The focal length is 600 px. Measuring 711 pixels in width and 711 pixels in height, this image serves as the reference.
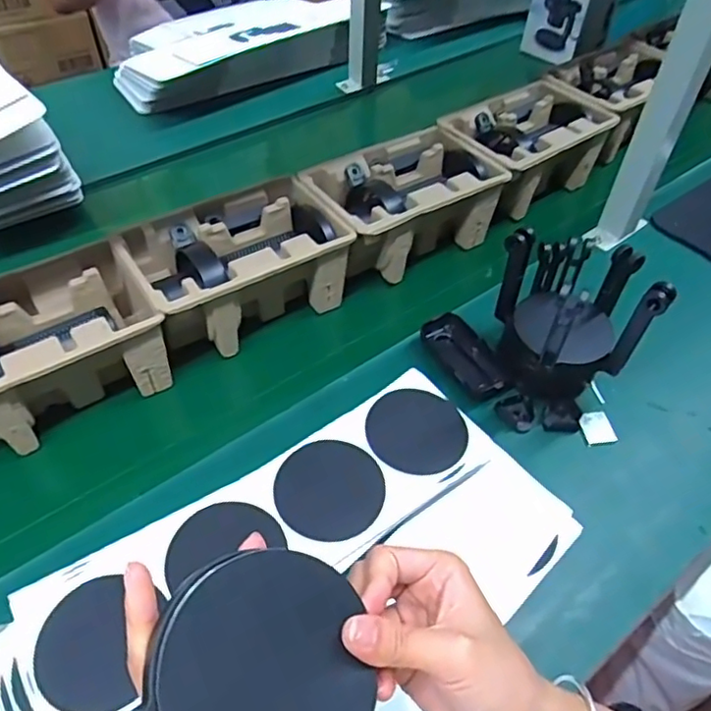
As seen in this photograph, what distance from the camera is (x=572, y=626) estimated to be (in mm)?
478

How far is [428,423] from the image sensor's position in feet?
1.864

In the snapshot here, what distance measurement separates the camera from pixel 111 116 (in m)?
1.085

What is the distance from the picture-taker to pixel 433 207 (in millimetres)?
664

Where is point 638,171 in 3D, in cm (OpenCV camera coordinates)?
(35.2, -22.9, 74.5)

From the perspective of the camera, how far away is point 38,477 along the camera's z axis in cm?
59.3

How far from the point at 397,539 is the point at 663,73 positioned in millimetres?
595

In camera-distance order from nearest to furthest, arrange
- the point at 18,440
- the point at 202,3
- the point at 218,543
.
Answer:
the point at 218,543, the point at 18,440, the point at 202,3

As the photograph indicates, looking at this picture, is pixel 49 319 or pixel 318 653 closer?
pixel 318 653

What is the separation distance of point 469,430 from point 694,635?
14.99 inches

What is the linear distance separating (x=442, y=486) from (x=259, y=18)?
100.7cm

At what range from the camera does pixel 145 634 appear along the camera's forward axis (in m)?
0.241

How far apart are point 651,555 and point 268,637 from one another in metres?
0.392

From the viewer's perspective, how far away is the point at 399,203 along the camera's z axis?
2.310ft

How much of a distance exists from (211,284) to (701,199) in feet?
2.454

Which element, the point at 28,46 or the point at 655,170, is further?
the point at 28,46

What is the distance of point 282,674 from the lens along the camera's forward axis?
0.255 m

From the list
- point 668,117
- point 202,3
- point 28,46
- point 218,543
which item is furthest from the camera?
point 28,46

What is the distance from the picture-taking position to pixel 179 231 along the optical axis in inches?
25.31

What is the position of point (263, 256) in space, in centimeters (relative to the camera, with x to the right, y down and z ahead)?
(-9.4, -10.0, 61.1)

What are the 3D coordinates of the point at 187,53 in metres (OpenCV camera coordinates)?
(-0.280, -0.502, 1.003)

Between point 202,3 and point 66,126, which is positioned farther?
point 202,3

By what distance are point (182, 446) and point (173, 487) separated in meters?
0.090
